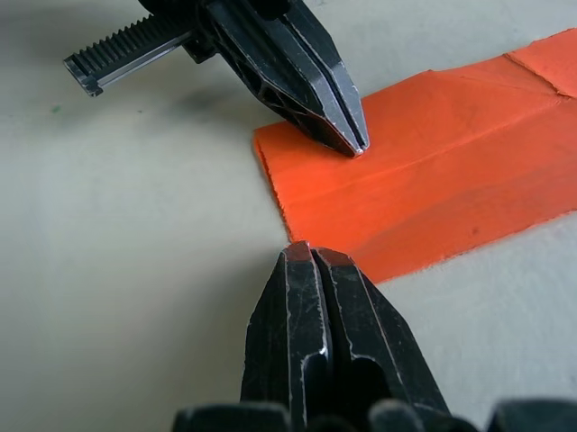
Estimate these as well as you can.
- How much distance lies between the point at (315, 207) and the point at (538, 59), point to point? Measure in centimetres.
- I get 10.9 cm.
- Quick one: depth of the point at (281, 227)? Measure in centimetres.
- I'd estimate 11.9 cm.
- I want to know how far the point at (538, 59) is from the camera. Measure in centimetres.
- 13.8 cm or so.
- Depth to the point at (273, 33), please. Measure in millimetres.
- 116 mm.
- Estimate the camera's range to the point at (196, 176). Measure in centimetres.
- It's about 13.3 cm away.
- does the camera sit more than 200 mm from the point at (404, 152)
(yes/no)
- no
